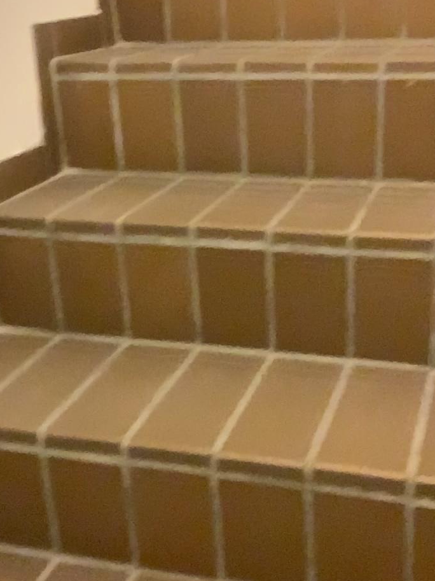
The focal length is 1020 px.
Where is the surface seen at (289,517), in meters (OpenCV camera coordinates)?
(0.08, 0.25, 1.15)

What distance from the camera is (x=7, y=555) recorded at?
1262 mm

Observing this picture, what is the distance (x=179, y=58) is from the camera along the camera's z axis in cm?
163

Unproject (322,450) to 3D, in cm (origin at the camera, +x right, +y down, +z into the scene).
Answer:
(11, 18, 113)

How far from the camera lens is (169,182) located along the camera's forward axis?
154 centimetres

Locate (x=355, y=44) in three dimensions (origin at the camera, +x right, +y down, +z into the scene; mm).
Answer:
(214, -383, 1598)

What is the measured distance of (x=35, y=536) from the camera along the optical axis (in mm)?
1271

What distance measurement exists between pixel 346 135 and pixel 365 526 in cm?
65

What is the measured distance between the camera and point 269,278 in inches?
54.1

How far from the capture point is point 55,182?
1566 mm

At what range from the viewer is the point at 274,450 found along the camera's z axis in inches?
45.0

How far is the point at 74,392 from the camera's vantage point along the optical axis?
128cm

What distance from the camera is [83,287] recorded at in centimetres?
146
